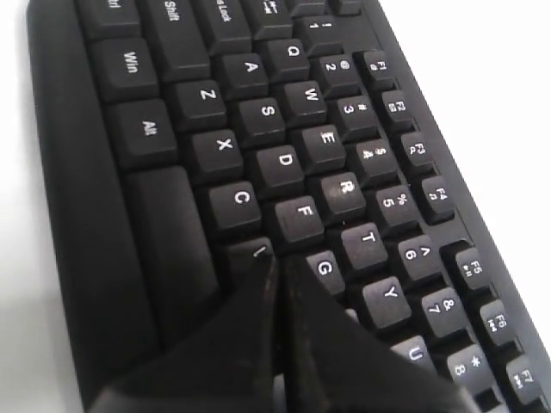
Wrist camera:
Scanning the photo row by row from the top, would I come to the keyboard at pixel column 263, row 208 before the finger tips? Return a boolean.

true

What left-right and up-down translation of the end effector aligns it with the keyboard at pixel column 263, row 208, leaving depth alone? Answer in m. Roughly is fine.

left 0.01, up 0.02

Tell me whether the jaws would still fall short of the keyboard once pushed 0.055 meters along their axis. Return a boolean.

false

